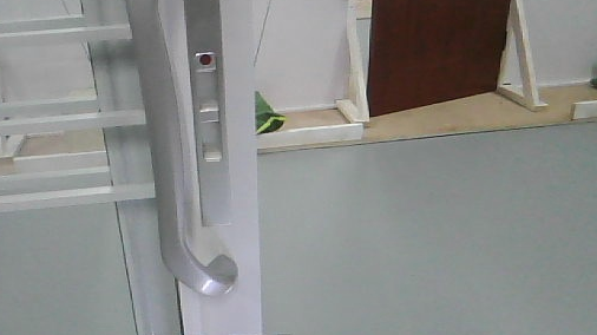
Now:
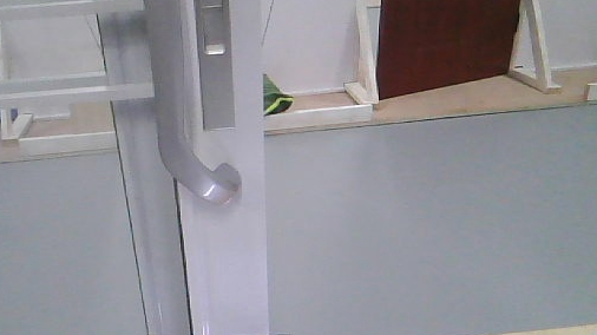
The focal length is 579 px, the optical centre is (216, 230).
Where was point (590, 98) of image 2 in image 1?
[576, 117]
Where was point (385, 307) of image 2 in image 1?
[376, 334]
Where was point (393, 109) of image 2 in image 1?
[384, 127]
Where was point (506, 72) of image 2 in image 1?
[495, 89]
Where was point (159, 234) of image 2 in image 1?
[159, 318]
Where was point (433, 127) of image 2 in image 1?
[423, 146]
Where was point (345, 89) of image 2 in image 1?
[336, 105]
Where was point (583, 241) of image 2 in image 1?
[569, 265]
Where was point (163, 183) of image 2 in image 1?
[163, 273]
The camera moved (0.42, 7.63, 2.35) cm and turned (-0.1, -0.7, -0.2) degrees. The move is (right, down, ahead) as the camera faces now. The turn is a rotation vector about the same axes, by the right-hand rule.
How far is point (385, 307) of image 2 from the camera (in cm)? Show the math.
Match in image 1: (376, 334)
Lens distortion: small
Corrected for the turn = (376, 334) rotated by (0.1, 0.7, 0.2) degrees = (383, 334)
Parallax in y = 334 − 307 = 27 px
Pixels from centre = 334 − 230 = 104 px
Depth = (focal length × move down − pixels from centre × move ahead) / parallax = (579 × 7.63 − 104 × 2.35) / 27 = (4417.77 − 244.4) / 27 = 4173.37 / 27 = 154.6 cm
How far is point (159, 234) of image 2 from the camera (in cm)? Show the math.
Match in image 1: (159, 318)
Lens distortion: small
Corrected for the turn = (159, 318) rotated by (0.1, 0.7, 0.2) degrees = (166, 317)
Parallax in y = 317 − 234 = 83 px
Pixels from centre = 317 − 230 = 87 px
Depth = (focal length × move down − pixels from centre × move ahead) / parallax = (579 × 7.63 − 87 × 2.35) / 83 = (4417.77 − 204.45) / 83 = 4213.32 / 83 = 50.8 cm
